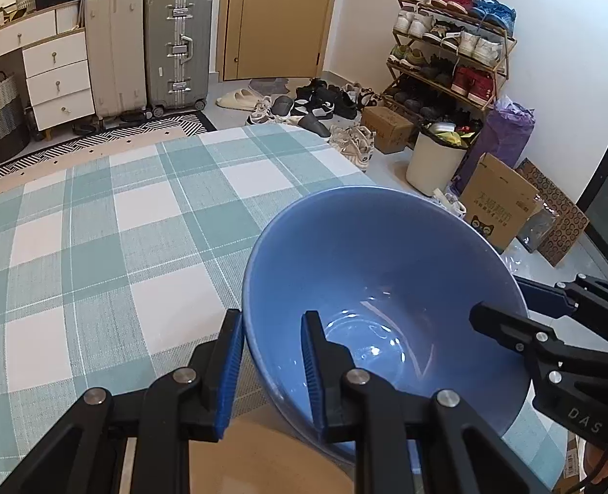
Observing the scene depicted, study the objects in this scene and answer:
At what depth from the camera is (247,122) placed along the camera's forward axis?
5.437ft

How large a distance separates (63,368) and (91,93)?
74.86 inches

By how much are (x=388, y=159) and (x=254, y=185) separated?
1.510 meters

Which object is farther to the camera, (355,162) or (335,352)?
(355,162)

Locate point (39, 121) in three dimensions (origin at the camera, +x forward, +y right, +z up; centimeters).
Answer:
(120.9, -166.3, 80.2)

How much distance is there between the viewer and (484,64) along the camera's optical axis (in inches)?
49.28

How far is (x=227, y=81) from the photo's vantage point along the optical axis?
2.386 meters

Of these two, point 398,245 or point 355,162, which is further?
point 355,162

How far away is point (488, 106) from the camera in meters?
1.396

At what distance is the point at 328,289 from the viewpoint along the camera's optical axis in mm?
217

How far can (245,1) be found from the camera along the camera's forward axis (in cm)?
186.7

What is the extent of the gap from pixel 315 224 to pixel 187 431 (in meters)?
0.152

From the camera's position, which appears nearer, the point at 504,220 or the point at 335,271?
the point at 335,271

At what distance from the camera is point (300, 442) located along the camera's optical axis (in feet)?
0.627

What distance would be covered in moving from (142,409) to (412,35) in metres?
2.195

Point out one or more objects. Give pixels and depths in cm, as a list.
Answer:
- big blue bowl [384,287]: 23.2 cm
- beige mat [262,482]: 18.2 cm
- white bin [438,161]: 142.1 cm

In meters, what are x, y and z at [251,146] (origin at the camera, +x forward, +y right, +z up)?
(0.540, -0.097, 0.191)

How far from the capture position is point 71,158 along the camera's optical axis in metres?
1.257
